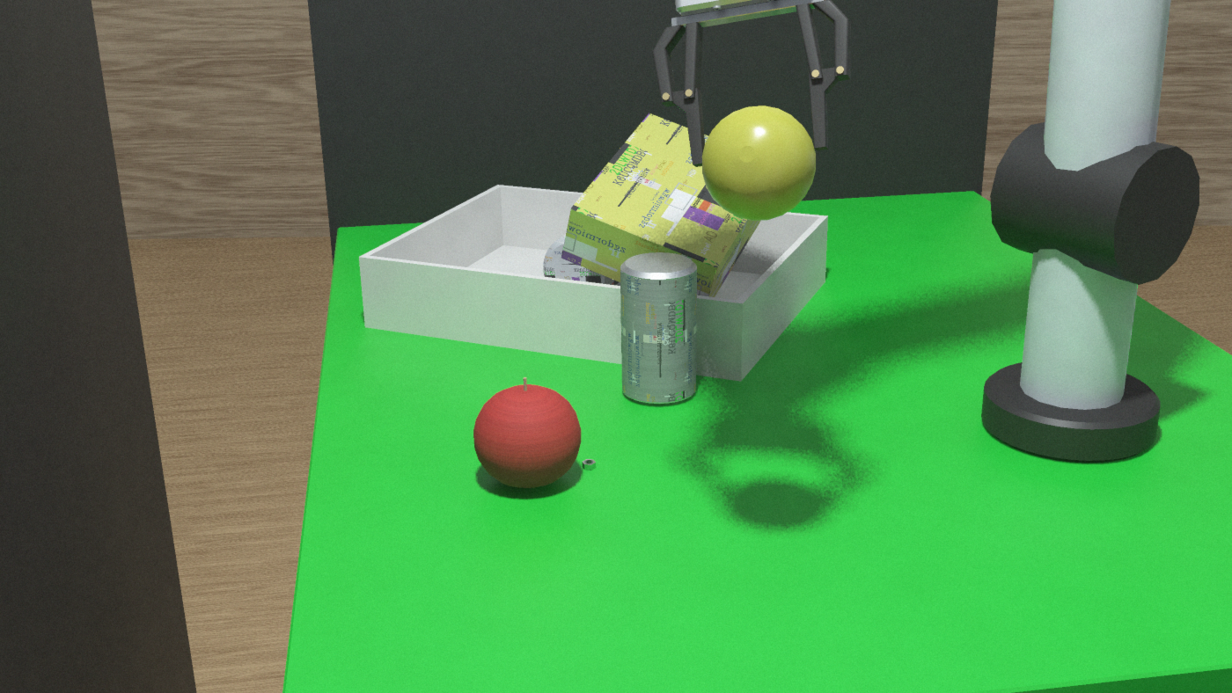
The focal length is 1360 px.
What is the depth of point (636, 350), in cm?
117.2
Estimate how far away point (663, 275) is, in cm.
114.3
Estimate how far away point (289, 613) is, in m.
2.529
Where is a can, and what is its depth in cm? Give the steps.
Pixel: (658, 328)
Opposite edges: (658, 252), (658, 405)
Size in the image = 405 − 252 = 153 px
Actual size ≈ 13.3 cm
Distance = focal length × actual size / size in the image = 1360 × 13.3 / 153 = 118.2 cm
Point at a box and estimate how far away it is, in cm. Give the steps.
Pixel: (655, 210)
Opposite edges: (597, 176), (736, 260)
Size in the image = √((736 − 597)² + (260 − 176)²) = 162 px
Actual size ≈ 15.4 cm
Distance = focal length × actual size / size in the image = 1360 × 15.4 / 162 = 129.3 cm
